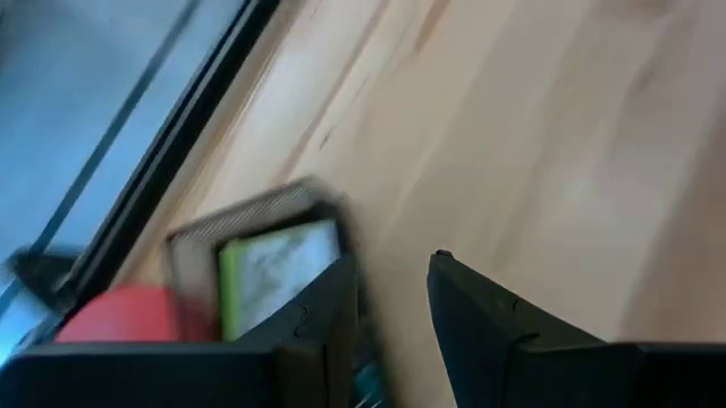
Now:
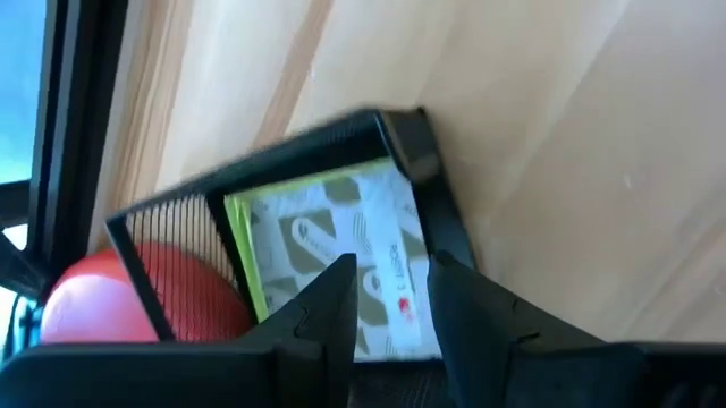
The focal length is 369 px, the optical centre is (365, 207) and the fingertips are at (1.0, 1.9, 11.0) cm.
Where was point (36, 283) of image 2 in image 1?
[60, 312]
